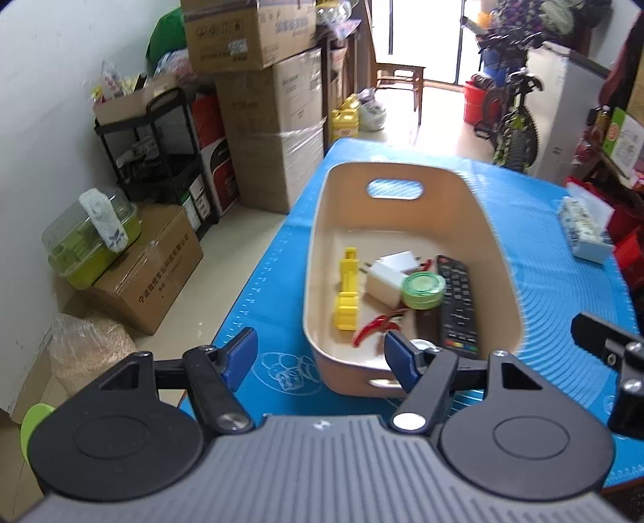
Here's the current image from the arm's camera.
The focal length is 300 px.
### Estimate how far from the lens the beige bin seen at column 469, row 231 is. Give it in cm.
Approximately 36.6 centimeters.

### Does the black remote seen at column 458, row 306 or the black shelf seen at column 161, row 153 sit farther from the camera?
My answer is the black shelf.

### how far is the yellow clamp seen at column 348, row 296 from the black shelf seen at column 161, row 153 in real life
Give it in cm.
It's about 83.1 centimeters.

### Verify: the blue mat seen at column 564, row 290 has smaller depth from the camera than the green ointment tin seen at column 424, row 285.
no

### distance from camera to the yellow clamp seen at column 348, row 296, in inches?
13.4 inches or so.

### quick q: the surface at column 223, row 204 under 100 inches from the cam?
yes

